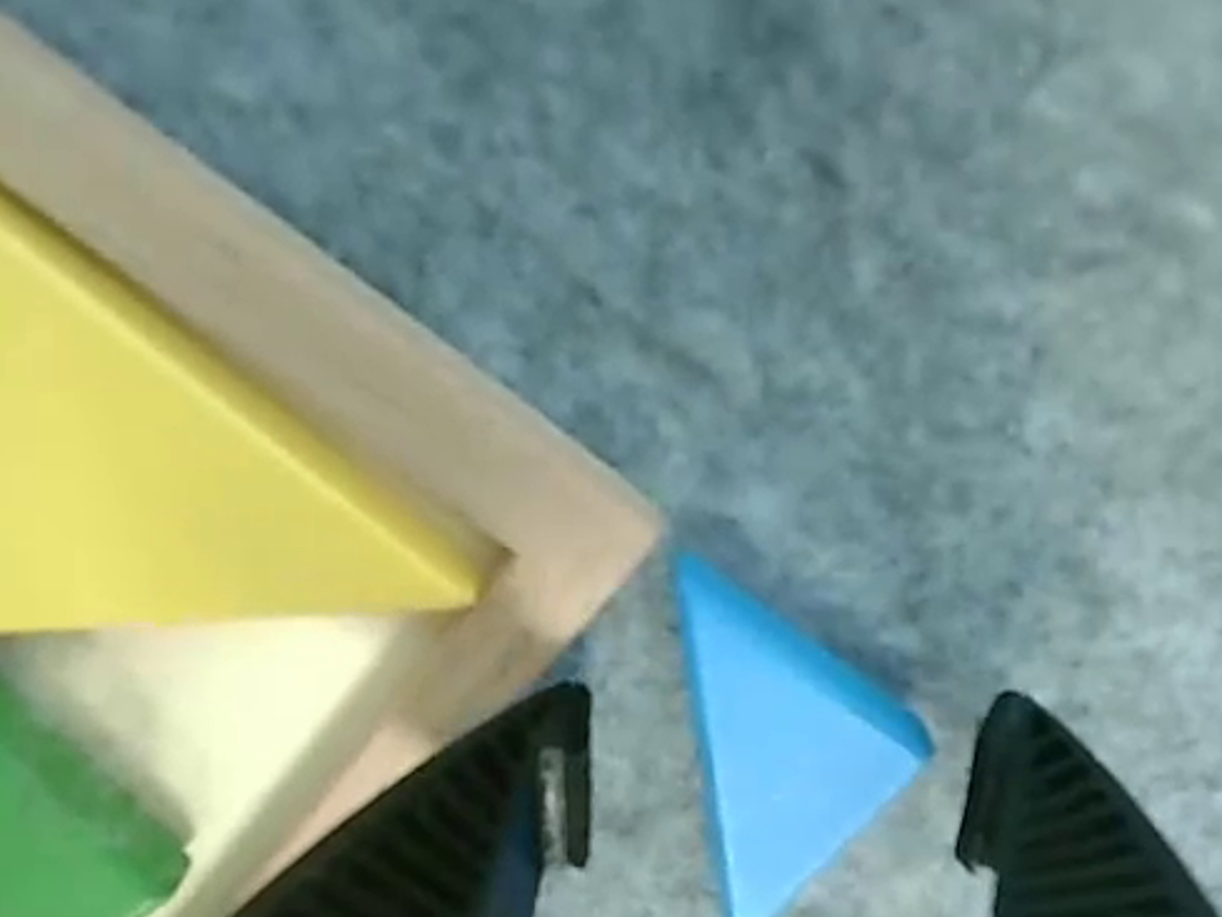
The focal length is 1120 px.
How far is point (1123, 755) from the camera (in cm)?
12.7
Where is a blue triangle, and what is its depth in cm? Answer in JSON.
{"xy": [810, 745], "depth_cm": 11.6}
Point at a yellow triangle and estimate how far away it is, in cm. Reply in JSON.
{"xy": [53, 463], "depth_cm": 10.3}
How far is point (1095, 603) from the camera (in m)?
0.12
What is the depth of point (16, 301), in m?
0.10
